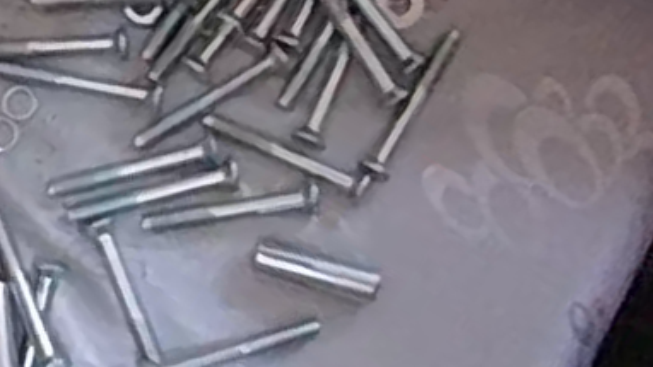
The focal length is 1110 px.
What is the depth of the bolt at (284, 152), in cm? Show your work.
Endpoints: (201, 120), (365, 188)
Physical span ≈ 5.7 cm
Apparent span = √((365 - 201)² + (188 - 120)²) = 178 px
Depth = focal length × physical span / apparent span = 1110 × 5.7 / 178 = 35.5 cm
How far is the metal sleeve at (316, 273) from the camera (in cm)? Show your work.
Endpoints: (252, 251), (379, 289)
Physical span ≈ 4.1 cm
Apparent span = √((379 - 252)² + (289 - 251)²) = 133 px
Depth = focal length × physical span / apparent span = 1110 × 4.1 / 133 = 34.2 cm
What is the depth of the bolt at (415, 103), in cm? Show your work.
Endpoints: (451, 30), (369, 177)
Physical span ≈ 5.5 cm
Apparent span = √((451 - 369)² + (177 - 30)²) = 168 px
Depth = focal length × physical span / apparent span = 1110 × 5.5 / 168 = 36.3 cm
